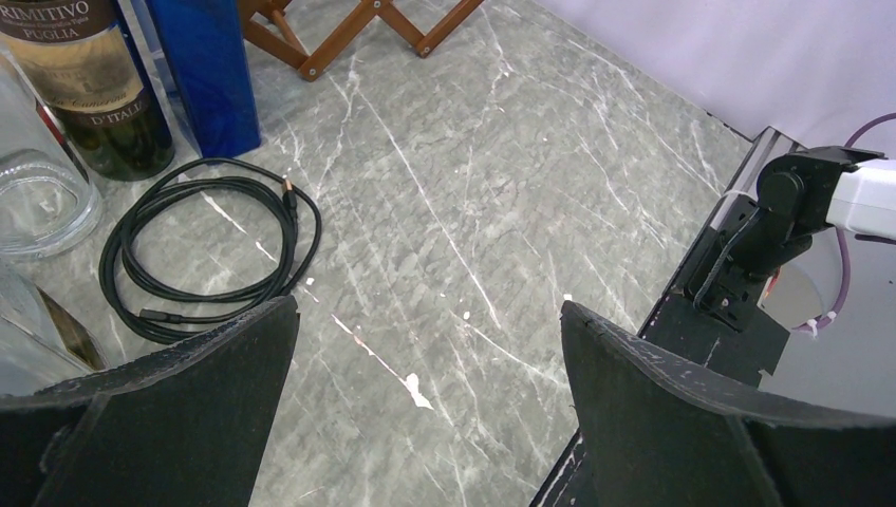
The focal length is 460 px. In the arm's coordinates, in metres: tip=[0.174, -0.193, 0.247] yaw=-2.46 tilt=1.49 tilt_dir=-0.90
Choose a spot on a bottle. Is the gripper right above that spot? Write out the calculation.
Bottle: pixel (70, 41)
Spot straight below the gripper: (374, 452)
Error right in the picture ≈ -0.233 m
Error up in the picture ≈ 0.212 m
Picture right, in the arm's axes = (cos(yaw), sin(yaw)) = (cos(-2.46), sin(-2.46)) = (-0.777, -0.630)
Picture up, in the arm's axes = (-sin(yaw), cos(yaw)) = (0.630, -0.777)
Move = error right × picture right + error up × picture up = -0.233 × (-0.777, -0.630) + 0.212 × (0.630, -0.777) = (0.315, -0.018) m
New position = tip + move = (0.174, -0.193) + (0.315, -0.018) = (0.489, -0.211) m
Length of the move = √(0.315² + (-0.018)²) = 0.316 m
Lined up (within 0.02 m)? 0.316 ≥ 0.02, so no
